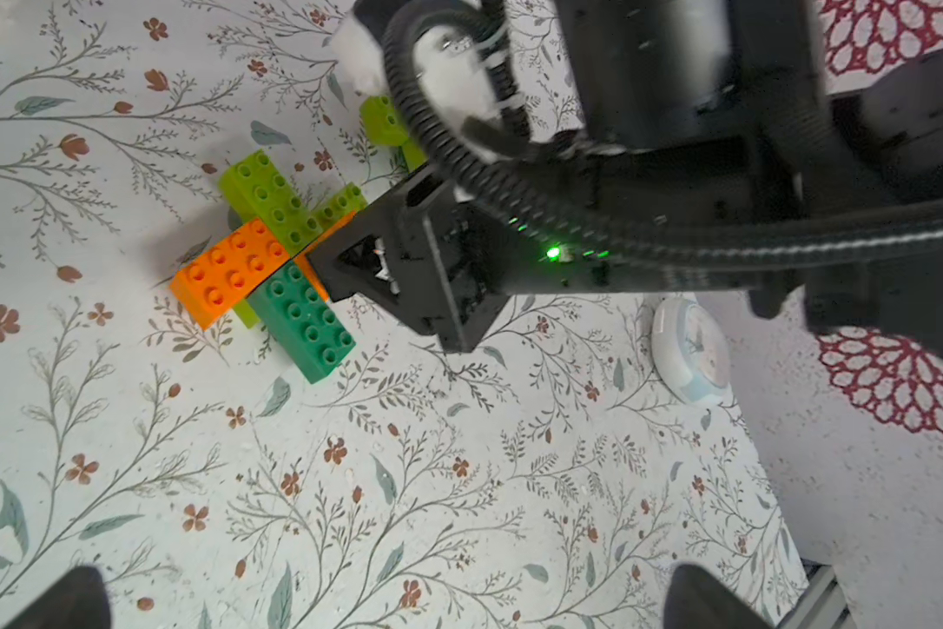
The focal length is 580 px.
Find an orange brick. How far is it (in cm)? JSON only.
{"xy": [230, 271], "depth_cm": 33.4}
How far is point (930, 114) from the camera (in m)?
0.159
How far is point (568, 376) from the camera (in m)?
0.529
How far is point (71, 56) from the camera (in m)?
0.360
